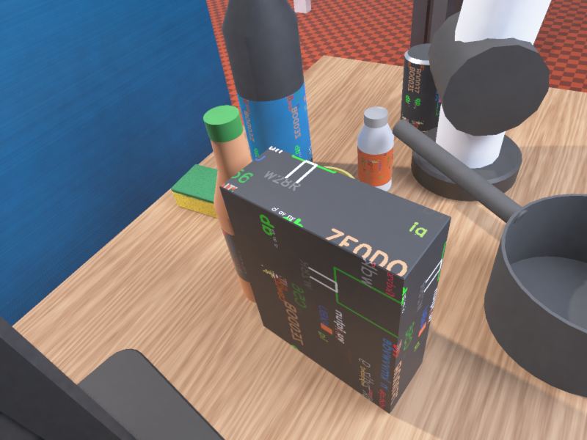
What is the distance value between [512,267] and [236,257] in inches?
12.24

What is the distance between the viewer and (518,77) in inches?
17.67

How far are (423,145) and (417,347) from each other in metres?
0.229

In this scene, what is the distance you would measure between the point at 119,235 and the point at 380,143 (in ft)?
1.261

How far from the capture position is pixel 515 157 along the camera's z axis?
56.4cm

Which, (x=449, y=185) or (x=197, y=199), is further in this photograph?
(x=197, y=199)

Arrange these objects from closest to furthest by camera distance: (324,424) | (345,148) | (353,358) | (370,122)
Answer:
(353,358) < (324,424) < (370,122) < (345,148)

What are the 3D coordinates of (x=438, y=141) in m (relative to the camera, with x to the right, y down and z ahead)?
(0.198, -0.108, 0.573)

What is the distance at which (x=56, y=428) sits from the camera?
25.6cm

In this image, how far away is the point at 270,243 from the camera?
1.073ft

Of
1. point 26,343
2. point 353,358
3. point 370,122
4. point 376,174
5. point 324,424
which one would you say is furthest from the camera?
point 376,174

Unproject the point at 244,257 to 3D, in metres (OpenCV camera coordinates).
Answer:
(-0.044, 0.034, 0.379)

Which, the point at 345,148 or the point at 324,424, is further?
the point at 345,148

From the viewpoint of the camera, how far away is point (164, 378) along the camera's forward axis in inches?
16.81

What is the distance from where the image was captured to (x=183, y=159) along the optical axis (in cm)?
113.4

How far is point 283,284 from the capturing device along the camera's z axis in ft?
1.182

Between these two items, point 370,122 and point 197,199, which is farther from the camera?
point 197,199

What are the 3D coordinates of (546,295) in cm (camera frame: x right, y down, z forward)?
(26.9, 8.1, 44.7)

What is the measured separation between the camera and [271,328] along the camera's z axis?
0.455m

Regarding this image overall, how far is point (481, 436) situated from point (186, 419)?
0.867 feet

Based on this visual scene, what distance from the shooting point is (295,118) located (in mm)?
537

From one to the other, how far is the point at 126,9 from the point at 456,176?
2.512 feet

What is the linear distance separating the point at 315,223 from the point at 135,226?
40.7 cm
